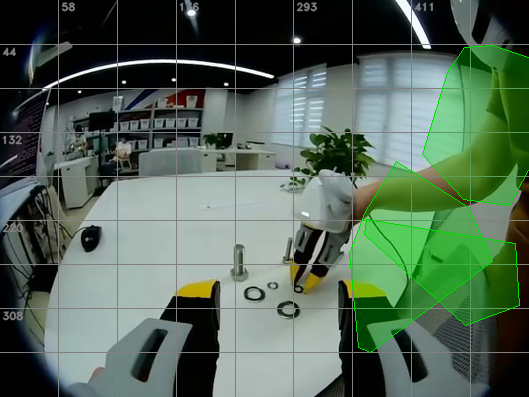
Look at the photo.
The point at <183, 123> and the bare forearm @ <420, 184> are 4.39 m apart.
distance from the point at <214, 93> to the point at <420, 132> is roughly 4.50 m
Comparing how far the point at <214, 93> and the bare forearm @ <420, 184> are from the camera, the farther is the point at <214, 93>.
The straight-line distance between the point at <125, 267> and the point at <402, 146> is 2.63 m.
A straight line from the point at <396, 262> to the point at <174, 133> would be 4.32 m long.
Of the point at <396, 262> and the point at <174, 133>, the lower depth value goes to the point at <396, 262>.
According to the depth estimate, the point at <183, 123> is 3.65 m from the camera.
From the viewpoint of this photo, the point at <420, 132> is 1.51 m away.
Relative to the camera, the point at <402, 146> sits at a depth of 1.75 m.
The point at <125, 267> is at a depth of 0.27 m.
